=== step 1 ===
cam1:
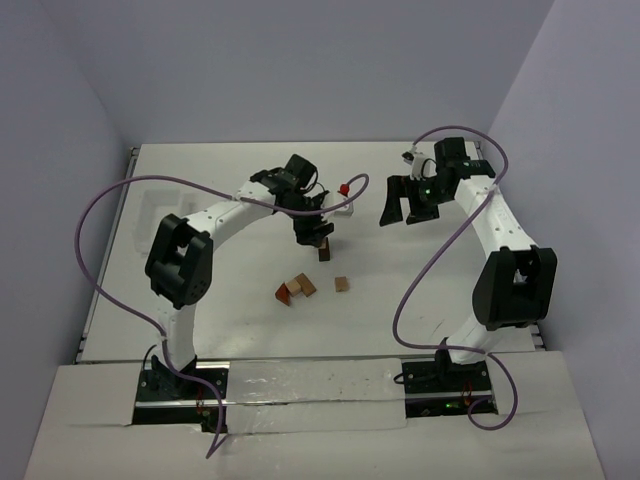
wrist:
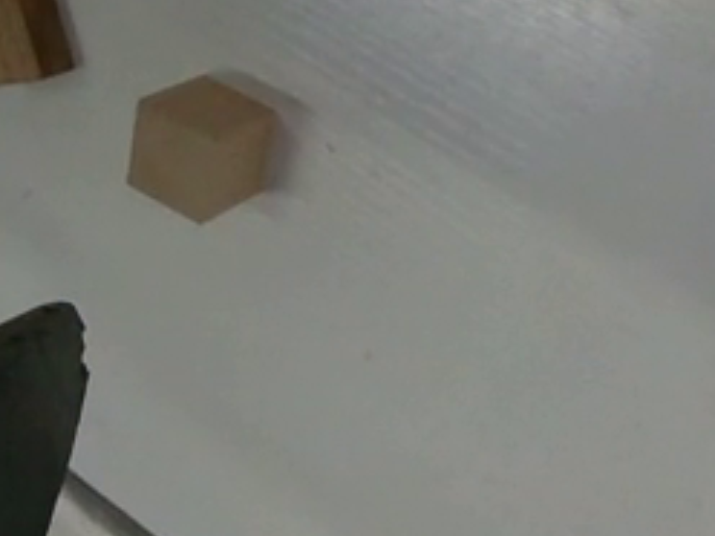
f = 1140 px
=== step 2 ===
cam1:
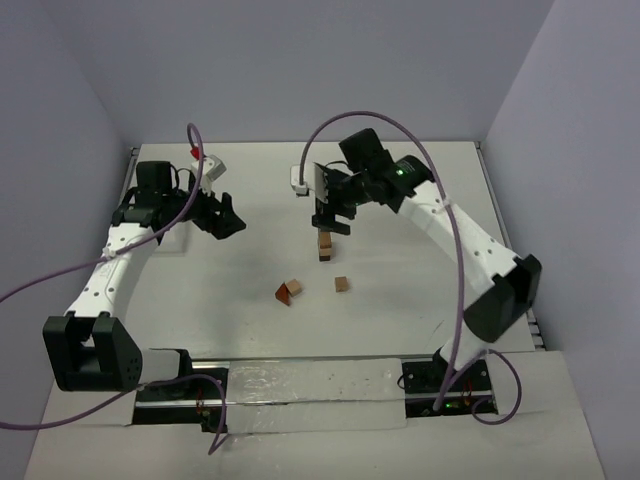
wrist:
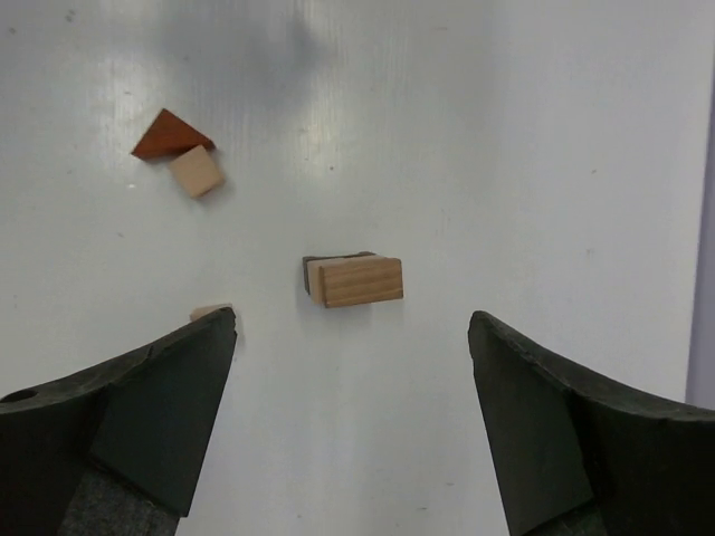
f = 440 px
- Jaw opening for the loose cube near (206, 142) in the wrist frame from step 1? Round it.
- approximately 4cm
